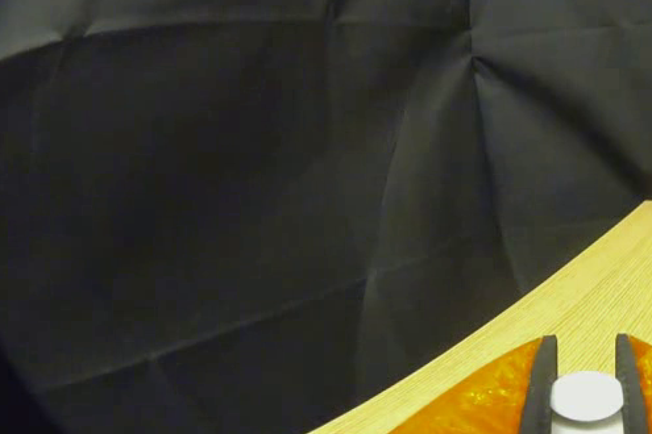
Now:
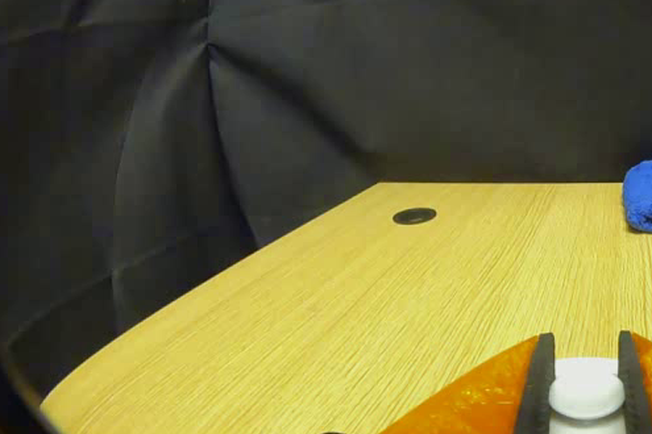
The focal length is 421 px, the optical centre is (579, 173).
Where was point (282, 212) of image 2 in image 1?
[542, 223]
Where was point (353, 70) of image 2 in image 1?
[640, 94]
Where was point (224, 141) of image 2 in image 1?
[486, 152]
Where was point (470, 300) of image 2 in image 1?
out of view
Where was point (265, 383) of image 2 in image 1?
out of view
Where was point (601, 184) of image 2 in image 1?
out of view
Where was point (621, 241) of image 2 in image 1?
out of view
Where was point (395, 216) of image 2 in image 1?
out of view
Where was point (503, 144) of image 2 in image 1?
out of view
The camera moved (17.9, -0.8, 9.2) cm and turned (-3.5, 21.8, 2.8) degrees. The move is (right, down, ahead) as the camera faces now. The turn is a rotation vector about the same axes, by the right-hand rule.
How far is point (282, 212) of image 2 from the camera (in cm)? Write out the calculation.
Match in image 1: (542, 223)
Lens distortion: too large to triangulate
Estimated depth ≈ 61.9 cm
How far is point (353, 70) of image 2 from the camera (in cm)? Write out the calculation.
Match in image 1: (640, 94)
Lens distortion: too large to triangulate
Estimated depth ≈ 55.8 cm
